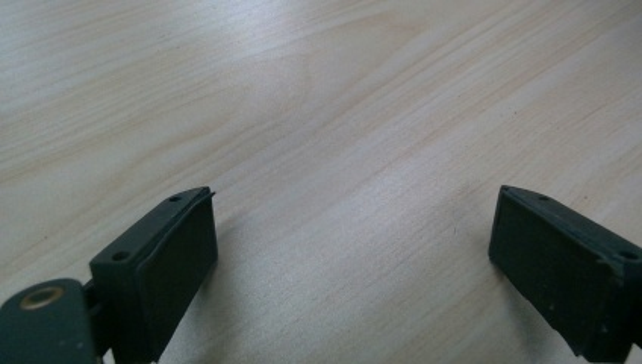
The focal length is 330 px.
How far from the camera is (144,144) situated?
0.399ft

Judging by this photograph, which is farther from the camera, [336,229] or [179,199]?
[336,229]

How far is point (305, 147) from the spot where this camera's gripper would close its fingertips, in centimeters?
2.6

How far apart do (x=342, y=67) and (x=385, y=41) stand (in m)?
0.03

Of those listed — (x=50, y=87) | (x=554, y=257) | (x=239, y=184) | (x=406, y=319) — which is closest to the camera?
(x=554, y=257)

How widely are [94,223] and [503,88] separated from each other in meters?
0.16

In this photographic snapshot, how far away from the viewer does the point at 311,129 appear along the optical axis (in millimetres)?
125

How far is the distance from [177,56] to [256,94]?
4.3cm

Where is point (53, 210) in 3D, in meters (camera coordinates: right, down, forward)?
(-0.090, 0.009, 0.110)

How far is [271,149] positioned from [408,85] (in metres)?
0.06

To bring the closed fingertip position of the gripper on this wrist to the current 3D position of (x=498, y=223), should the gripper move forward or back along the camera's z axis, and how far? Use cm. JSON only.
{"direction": "back", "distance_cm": 2.8}

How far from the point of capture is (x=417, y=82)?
0.447ft

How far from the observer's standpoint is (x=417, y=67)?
140 mm

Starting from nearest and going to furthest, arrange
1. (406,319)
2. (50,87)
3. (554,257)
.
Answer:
1. (554,257)
2. (406,319)
3. (50,87)

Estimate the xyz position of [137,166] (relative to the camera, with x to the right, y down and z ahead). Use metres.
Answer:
(-0.066, -0.006, 0.118)

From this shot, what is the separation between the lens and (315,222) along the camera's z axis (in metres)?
0.11

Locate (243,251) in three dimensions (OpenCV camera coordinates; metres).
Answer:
(-0.025, 0.022, 0.103)

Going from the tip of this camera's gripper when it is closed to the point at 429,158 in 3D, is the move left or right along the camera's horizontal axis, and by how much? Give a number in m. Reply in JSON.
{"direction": "right", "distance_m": 0.030}

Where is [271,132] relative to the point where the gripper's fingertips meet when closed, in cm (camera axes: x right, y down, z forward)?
(-2.8, -2.6, 1.1)

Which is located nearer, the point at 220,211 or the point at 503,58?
the point at 220,211

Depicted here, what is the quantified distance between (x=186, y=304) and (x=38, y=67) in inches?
5.37

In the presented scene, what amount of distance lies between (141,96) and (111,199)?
4.6cm

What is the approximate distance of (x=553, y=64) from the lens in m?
0.14

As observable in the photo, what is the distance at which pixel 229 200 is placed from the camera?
0.364ft

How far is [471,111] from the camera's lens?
12.9 centimetres

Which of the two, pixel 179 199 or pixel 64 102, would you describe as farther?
pixel 64 102

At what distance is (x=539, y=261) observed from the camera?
0.238 feet
